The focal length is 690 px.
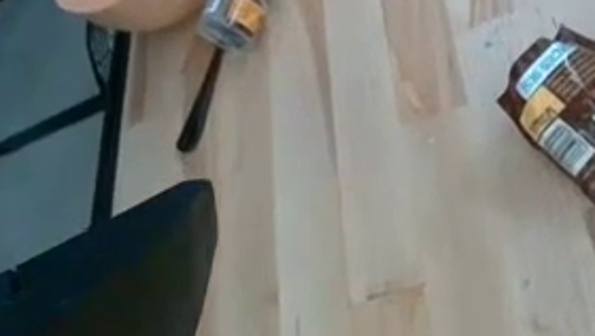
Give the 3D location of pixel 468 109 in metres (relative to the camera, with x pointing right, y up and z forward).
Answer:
(0.096, 0.033, 0.379)

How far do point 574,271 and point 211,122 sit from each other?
27.7cm

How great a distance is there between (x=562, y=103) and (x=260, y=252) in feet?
0.663

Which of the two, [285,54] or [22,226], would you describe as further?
[22,226]

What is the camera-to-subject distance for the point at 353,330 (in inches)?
14.62

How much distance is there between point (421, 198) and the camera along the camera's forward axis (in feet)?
1.232

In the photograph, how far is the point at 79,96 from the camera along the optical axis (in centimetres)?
220.7

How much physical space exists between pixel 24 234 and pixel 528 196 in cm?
194.9

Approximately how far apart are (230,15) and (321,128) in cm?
11.0

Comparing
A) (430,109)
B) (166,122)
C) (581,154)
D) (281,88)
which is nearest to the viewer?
(581,154)

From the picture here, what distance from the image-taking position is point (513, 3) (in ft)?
1.268

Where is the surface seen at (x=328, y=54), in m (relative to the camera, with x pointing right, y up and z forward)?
(0.021, 0.076, 0.458)

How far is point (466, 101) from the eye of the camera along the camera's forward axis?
0.381m

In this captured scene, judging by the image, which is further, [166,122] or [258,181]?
[166,122]

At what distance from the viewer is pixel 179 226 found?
0.096 meters

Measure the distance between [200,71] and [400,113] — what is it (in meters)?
0.184

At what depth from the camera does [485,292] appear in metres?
0.336

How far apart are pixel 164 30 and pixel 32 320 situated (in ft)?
1.730

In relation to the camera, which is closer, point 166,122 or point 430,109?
point 430,109

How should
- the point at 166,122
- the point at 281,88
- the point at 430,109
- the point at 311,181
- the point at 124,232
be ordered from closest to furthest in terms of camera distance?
the point at 124,232 → the point at 430,109 → the point at 311,181 → the point at 281,88 → the point at 166,122

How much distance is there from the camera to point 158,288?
0.300 ft

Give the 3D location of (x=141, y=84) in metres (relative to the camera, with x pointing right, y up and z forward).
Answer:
(-0.120, 0.067, 0.564)

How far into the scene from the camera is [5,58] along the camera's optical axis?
2588 millimetres
